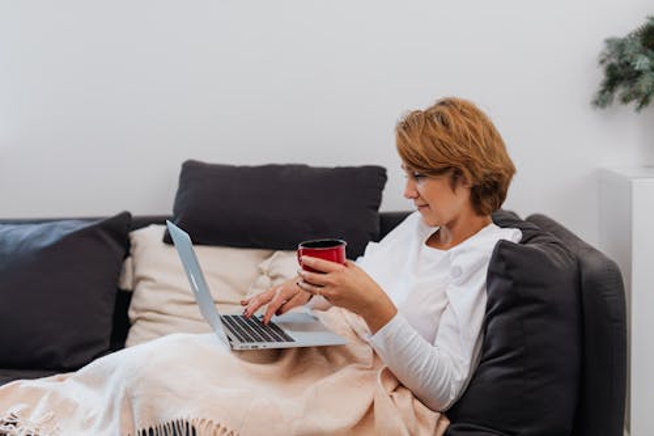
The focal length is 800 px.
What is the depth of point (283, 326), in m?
1.708
